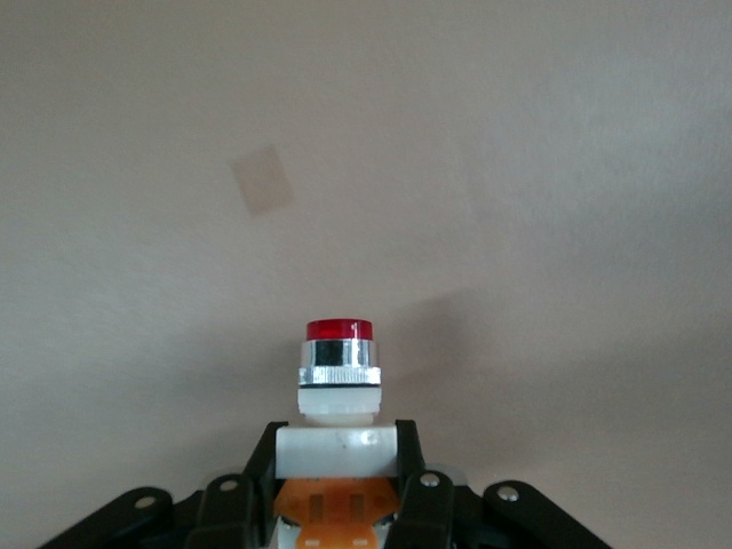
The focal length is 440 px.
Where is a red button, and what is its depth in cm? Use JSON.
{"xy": [332, 328], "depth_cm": 15.0}
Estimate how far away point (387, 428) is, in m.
0.14
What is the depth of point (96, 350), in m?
0.22
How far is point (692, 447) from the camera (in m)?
0.19
